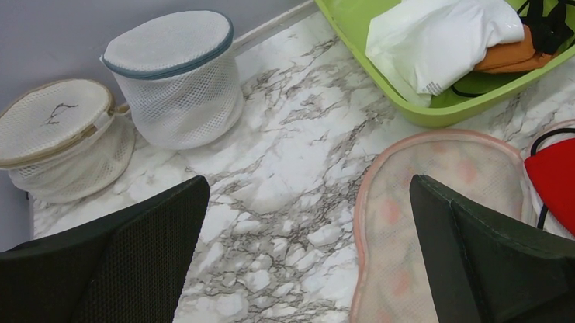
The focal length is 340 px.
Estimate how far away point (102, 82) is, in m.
0.535
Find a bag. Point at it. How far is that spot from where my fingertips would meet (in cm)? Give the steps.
Where the fingertips would meet: at (308, 183), depth ≈ 14.9 cm
Bag: at (62, 132), depth ≈ 41.6 cm
Ahead = object depth - fingertip depth = 41.6 - 14.9 = 26.7 cm
Right of the fingertips ≈ -32.1 cm
Down from the fingertips ≈ -2.9 cm
Total distance = sqrt(ahead^2 + right^2 + down^2) = sqrt(26.7^2 + (-32.1)^2 + (-2.9)^2) = 41.9 cm
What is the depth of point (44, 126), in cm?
42.7
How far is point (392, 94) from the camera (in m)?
0.370
